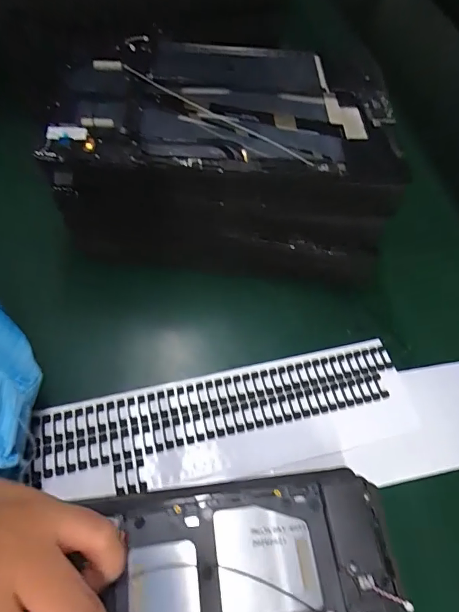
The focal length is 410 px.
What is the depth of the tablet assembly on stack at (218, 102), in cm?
30.7
